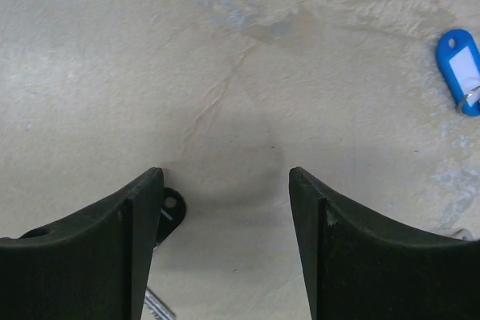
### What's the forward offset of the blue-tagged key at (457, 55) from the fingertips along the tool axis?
Close to 50 mm.

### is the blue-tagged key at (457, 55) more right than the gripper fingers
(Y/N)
Y

